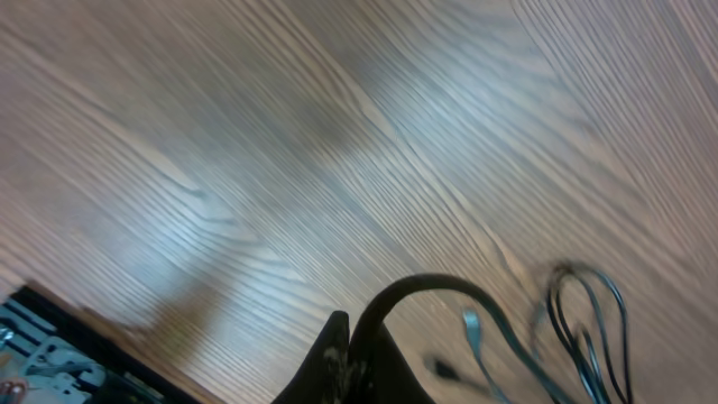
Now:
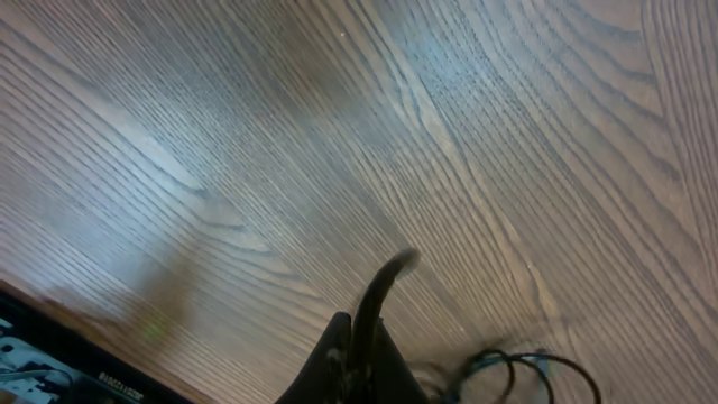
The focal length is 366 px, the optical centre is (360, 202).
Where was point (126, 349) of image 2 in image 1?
[148, 353]
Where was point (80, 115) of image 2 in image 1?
[107, 141]
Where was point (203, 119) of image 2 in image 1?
[196, 133]
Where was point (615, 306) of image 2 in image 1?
[583, 265]
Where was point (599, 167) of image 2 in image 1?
[521, 131]
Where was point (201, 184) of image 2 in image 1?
[199, 187]
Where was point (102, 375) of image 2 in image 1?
[128, 374]
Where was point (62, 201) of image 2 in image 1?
[95, 214]
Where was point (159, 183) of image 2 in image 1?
[167, 190]
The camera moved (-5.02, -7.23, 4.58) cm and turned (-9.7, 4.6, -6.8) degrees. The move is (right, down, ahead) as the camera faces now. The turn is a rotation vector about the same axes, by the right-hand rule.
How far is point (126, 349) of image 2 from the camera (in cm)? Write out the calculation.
In image 1: (148, 353)
Lens distortion: small
Without the rotation = (148, 353) rotated by (9.7, -4.6, 6.8) degrees = (105, 263)
Disparity in y = 263 - 349 = -86 px
Pixels from centre = 263 - 202 = 61 px
Depth = (focal length * move down - pixels from centre * move ahead) / disparity = (366 * (-7.23) - 61 * 4.58) / (-86) = (-2646.18 - 279.38) / (-86) = -2925.56 / (-86) = 34.0 cm
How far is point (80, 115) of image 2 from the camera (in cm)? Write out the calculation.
In image 1: (107, 141)
Lens distortion: small
Without the rotation = (107, 141) rotated by (9.7, -4.6, 6.8) degrees = (60, 33)
Disparity in y = 33 - 115 = -82 px
Pixels from centre = 33 - 202 = -169 px
Depth = (focal length * move down - pixels from centre * move ahead) / disparity = (366 * (-7.23) - (-169) * 4.58) / (-82) = (-2646.18 - (-774.02)) / (-82) = -1872.16 / (-82) = 22.8 cm
